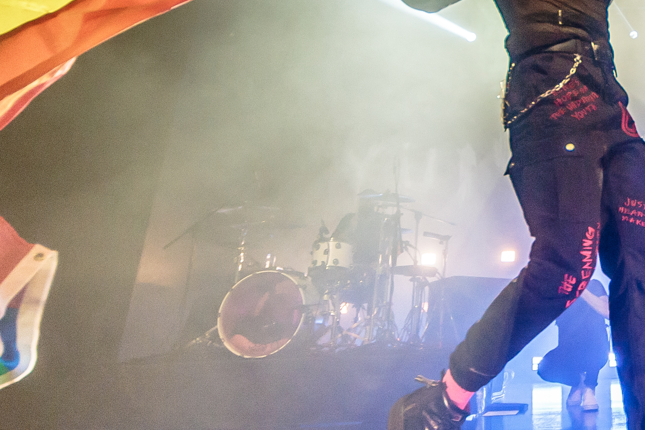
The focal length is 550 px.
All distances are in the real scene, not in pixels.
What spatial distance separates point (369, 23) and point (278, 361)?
5149 millimetres

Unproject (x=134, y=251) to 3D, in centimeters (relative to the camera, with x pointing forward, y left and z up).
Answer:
(352, 116, -20)

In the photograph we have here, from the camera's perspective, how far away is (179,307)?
169 inches

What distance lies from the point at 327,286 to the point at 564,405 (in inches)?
74.6

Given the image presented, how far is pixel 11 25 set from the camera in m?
1.12

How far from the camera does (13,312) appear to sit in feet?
3.86

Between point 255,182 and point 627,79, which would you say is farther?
point 627,79

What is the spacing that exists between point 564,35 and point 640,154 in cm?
32

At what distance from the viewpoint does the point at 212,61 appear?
472cm

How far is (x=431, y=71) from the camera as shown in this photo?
26.2 feet

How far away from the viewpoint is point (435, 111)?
8239 mm

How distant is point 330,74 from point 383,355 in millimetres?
4135

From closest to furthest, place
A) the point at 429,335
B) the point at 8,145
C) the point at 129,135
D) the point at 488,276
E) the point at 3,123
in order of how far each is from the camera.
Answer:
the point at 3,123 < the point at 8,145 < the point at 129,135 < the point at 429,335 < the point at 488,276

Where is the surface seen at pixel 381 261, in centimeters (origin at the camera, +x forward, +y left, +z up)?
(486, -53, -38)

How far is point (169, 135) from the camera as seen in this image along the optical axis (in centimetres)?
391

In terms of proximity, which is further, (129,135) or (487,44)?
(487,44)

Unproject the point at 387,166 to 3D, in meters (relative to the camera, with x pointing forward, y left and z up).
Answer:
(7.35, -0.90, 0.69)

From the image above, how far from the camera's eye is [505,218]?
8.96 meters

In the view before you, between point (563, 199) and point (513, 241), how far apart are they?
8.22 metres

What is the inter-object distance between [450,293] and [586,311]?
1.48m

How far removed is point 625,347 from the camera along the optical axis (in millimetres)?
1170

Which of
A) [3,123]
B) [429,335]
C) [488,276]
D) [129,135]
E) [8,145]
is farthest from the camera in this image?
[488,276]
